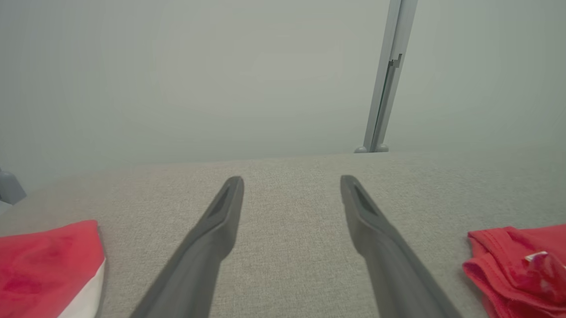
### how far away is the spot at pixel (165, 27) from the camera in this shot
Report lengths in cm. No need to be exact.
about 51 centimeters

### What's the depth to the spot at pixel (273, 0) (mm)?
about 524 millimeters

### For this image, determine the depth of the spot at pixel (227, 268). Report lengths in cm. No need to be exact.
about 21 centimeters

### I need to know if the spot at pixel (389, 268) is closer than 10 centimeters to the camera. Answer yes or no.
yes

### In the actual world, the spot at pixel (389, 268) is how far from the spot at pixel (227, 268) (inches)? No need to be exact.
about 7 inches

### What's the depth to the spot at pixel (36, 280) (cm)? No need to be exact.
about 17 centimeters

